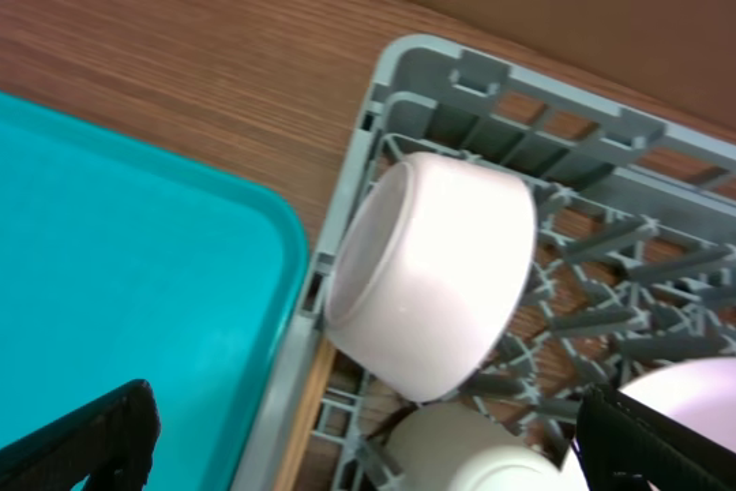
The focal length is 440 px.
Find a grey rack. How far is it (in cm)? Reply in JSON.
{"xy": [440, 87], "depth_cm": 26.2}
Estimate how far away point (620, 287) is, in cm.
30.8
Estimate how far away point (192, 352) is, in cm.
27.1
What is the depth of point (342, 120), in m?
0.333
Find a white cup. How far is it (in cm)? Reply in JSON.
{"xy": [431, 268], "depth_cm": 16.3}
